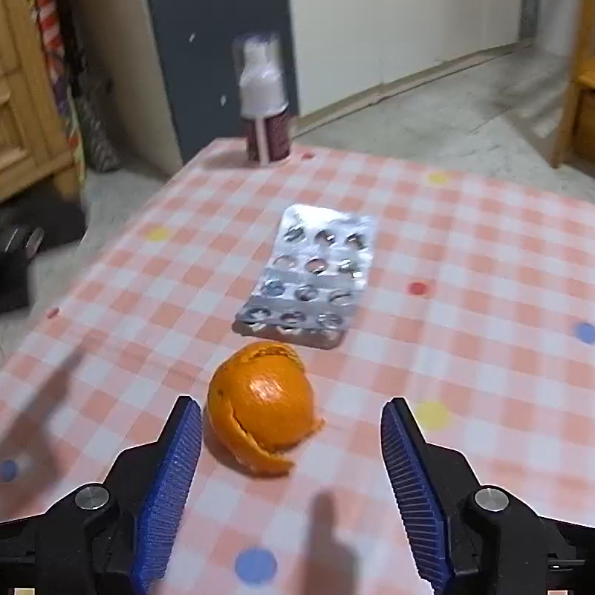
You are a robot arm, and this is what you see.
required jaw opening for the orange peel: 4.3 cm
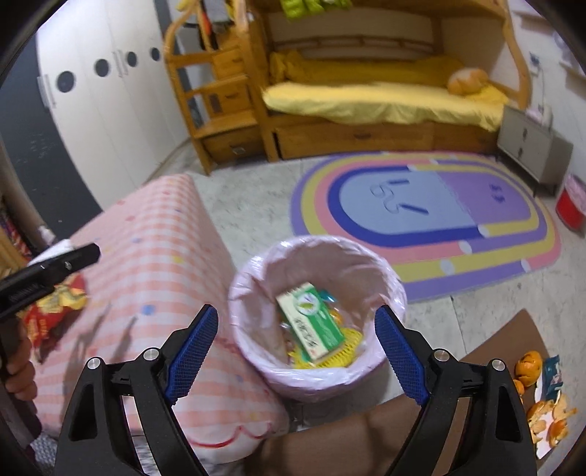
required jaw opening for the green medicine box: 8.4 cm
